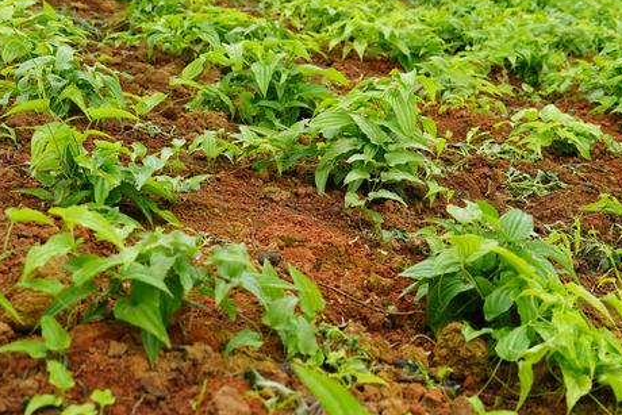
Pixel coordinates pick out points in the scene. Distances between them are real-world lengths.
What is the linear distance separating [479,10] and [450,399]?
4.17 metres

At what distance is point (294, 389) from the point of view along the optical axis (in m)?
1.79

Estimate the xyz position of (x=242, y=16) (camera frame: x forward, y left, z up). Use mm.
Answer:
(4062, 352, 987)

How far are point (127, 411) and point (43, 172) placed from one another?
108 cm

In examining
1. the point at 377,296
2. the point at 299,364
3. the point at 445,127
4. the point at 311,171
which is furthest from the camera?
the point at 445,127

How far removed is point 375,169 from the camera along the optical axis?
9.44ft

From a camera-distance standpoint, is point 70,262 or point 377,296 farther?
point 377,296

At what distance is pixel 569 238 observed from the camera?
2.77m

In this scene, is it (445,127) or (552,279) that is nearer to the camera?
(552,279)

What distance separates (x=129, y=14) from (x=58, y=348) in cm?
306

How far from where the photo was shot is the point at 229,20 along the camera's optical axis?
3982 millimetres

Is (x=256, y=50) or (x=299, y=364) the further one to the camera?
(x=256, y=50)

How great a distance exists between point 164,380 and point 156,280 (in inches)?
8.6

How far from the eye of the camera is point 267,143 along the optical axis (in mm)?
2896

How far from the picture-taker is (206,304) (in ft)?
6.65

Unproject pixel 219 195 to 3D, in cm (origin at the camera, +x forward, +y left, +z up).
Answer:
(273, 31, 4)

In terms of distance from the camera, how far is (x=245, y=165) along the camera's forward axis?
2.99m

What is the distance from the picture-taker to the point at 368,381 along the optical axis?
1852 mm

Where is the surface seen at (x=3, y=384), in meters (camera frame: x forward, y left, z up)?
(1.71, 0.65, -0.37)

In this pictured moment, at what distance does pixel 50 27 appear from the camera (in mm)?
3570

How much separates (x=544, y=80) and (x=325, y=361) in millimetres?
3042

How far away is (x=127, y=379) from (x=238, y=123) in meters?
1.81

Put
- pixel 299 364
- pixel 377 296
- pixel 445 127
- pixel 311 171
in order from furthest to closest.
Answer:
pixel 445 127 > pixel 311 171 > pixel 377 296 > pixel 299 364
